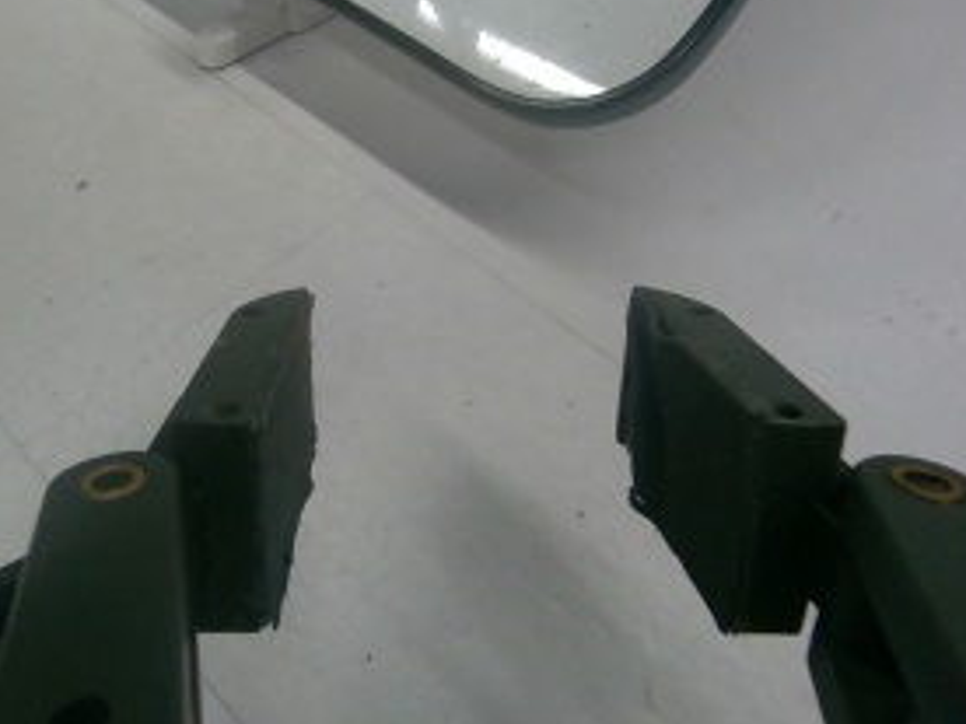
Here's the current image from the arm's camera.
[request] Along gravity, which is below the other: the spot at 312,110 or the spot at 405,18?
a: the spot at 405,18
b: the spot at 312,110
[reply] b: the spot at 312,110
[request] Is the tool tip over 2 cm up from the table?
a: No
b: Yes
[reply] b: Yes
